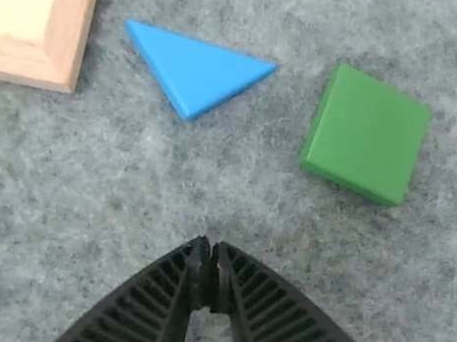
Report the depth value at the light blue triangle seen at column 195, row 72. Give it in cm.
13.5 centimeters.
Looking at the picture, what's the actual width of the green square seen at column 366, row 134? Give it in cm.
Around 3.6 centimeters, I'd say.
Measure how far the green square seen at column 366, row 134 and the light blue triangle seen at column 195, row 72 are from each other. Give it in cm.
I get 5.7 centimeters.
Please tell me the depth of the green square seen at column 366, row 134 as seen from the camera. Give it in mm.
It's 143 millimeters away.
